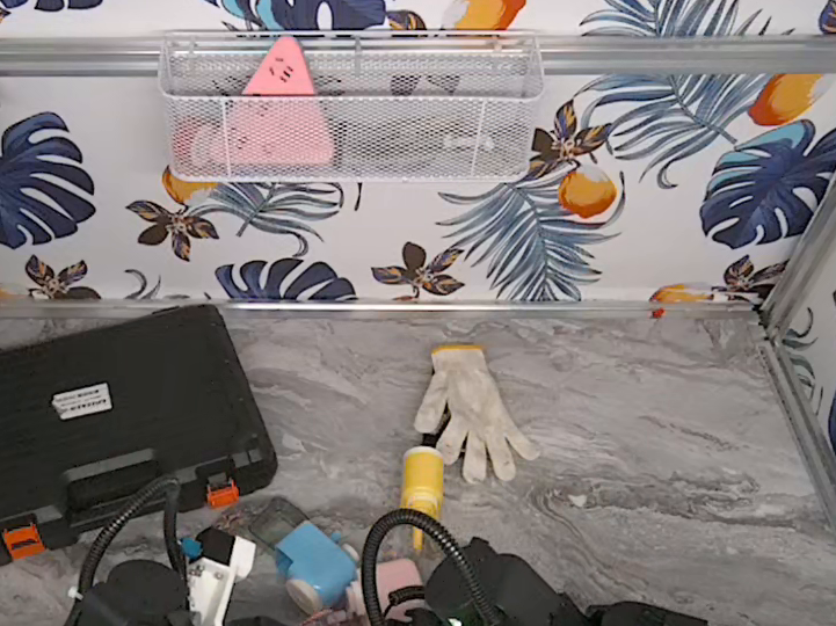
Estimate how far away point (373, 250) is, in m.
1.22
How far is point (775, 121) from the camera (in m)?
1.04
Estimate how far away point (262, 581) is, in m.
0.97
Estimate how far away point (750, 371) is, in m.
1.18
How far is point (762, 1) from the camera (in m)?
0.93
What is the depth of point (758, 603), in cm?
96.2
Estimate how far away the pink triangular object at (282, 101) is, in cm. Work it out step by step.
Opposite edges: (282, 36), (282, 166)
True size ≈ 13.2 cm
Size in the image = 166 - 36 = 130 px
Focal length ≈ 870 px
Depth = focal length × true size / size in the image = 870 × 13.2 / 130 = 88.3 cm
